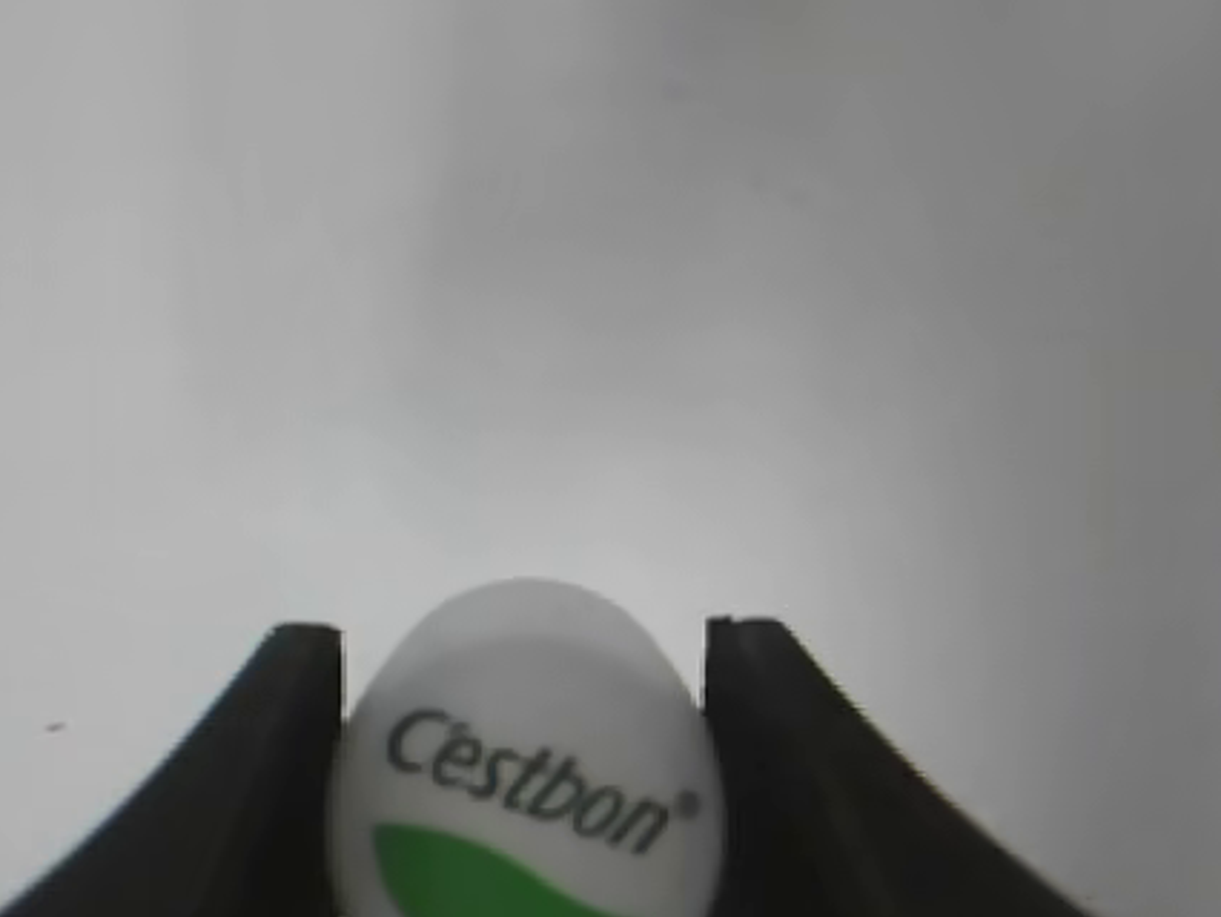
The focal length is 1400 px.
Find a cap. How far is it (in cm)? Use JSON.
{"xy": [528, 841], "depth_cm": 10.6}
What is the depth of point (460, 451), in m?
0.190
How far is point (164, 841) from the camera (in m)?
0.084
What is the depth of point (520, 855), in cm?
10.6
